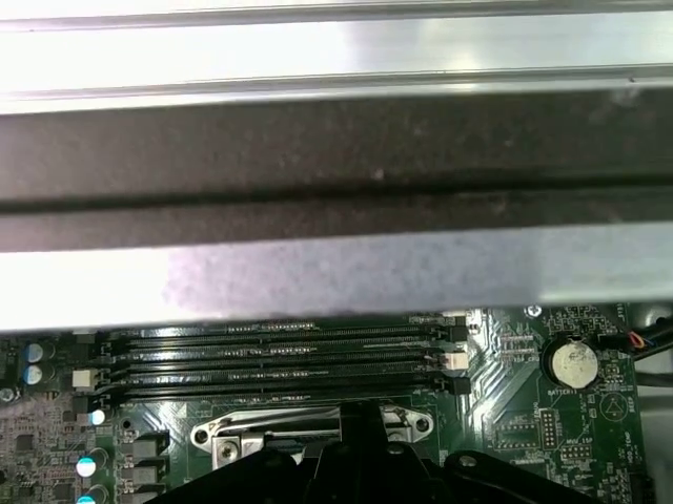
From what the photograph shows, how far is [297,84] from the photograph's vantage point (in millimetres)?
212

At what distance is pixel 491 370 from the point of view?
18.0 centimetres

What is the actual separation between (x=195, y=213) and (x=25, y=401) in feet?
0.648

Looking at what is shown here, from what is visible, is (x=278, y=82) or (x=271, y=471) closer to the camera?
(x=271, y=471)

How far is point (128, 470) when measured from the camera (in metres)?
0.172

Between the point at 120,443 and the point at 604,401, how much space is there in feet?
0.687

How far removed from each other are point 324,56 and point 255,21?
4.0 centimetres

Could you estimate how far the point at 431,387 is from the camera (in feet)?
0.572

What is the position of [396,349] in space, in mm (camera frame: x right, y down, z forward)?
(26, 40, 178)

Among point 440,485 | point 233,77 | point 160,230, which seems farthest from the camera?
point 233,77

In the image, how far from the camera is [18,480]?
0.568 ft

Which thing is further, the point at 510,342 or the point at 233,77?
the point at 233,77

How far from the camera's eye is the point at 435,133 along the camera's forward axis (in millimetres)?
34

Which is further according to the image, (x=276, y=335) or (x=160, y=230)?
(x=276, y=335)

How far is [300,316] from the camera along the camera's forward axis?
34 mm

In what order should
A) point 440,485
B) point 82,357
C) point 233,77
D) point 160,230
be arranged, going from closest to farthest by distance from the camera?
point 160,230 → point 440,485 → point 82,357 → point 233,77

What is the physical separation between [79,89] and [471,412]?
0.245m

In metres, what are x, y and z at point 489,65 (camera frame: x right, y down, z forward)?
(0.079, -0.099, 0.214)

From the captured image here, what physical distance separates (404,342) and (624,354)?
0.323ft

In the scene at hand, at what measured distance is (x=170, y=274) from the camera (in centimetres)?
3.4

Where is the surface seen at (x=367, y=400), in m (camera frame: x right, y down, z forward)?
(0.013, 0.061, 0.177)

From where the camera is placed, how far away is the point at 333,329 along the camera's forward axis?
0.588ft

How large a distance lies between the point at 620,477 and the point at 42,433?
0.814ft
